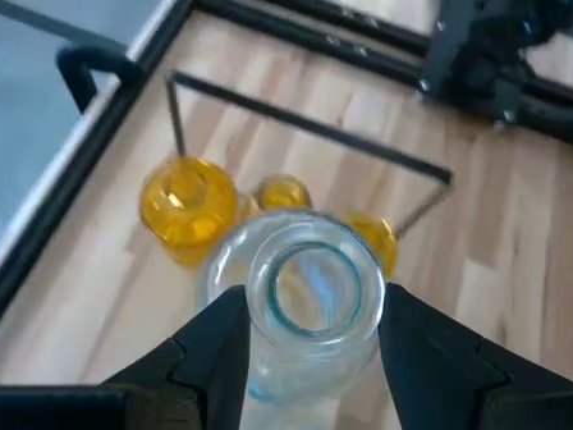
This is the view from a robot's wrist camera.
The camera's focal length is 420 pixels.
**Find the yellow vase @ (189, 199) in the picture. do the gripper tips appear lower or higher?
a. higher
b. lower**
b.

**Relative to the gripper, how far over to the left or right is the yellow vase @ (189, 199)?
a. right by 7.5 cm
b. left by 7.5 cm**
b.

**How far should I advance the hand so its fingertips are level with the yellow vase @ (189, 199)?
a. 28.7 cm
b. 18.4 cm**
b.

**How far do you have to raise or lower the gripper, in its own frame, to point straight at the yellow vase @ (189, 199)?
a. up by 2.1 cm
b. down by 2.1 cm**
b.

